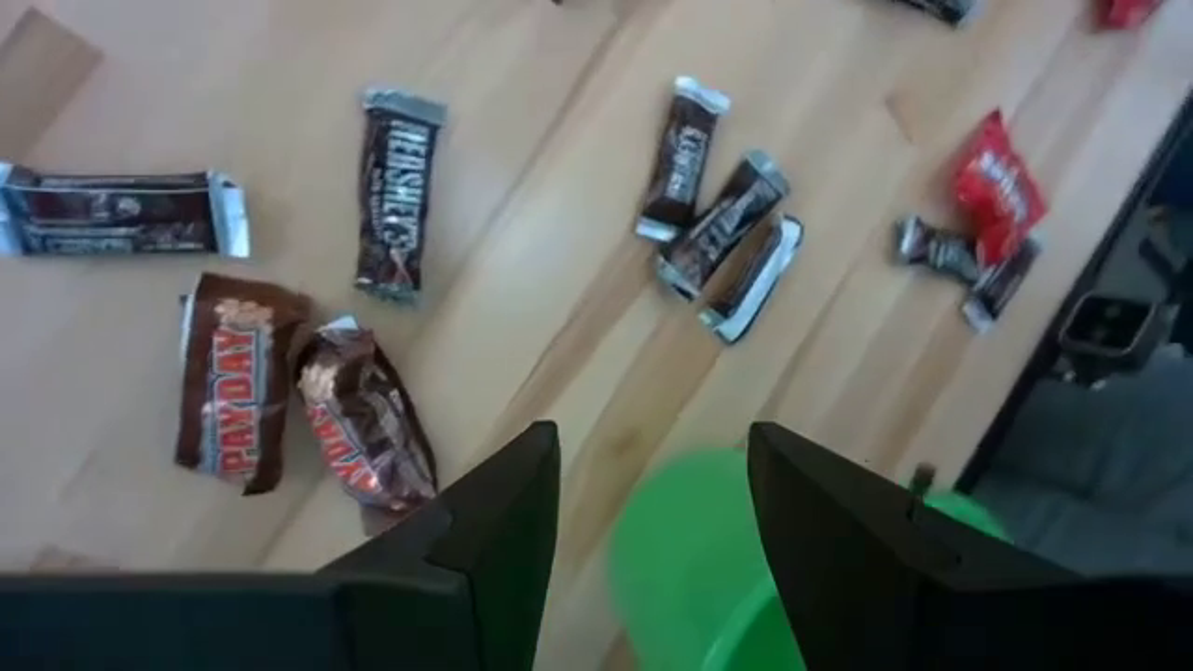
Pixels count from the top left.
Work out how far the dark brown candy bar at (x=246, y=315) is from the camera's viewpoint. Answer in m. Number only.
0.224

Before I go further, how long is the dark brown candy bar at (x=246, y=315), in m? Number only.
0.075

